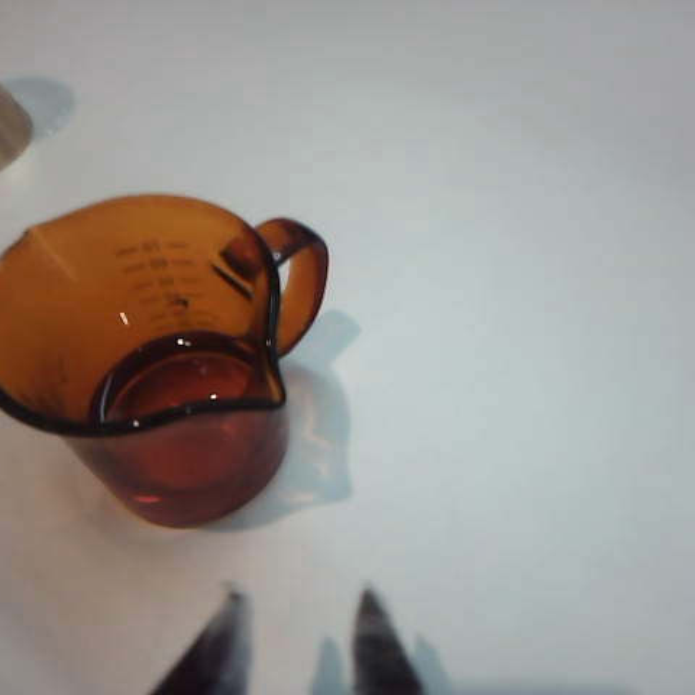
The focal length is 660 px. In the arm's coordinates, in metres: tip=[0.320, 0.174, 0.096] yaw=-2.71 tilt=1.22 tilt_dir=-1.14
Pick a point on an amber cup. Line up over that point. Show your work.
Amber cup: at (132, 326)
Going straight down, the gripper lands at: (324, 690)
Offset right in the image ~ -0.052 m
Offset up in the image ~ 0.074 m
Image right, in the arm's axes = (cos(yaw), sin(yaw)) = (cos(-2.71), sin(-2.71)) = (-0.908, -0.418)
Image up, in the arm's axes = (-sin(yaw), cos(yaw)) = (0.418, -0.908)
Move = offset right * image right + offset up * image up = -0.052 * (-0.908, -0.418) + 0.074 * (0.418, -0.908) = (0.078, -0.045) m
Target = tip + move = (0.320, 0.174) + (0.078, -0.045) = (0.398, 0.129) m
Length of the move = sqrt(0.078**2 + (-0.045)**2) = 0.090 m
Lined up before the move (within 0.02 m)? 0.090 >= 0.02, so no
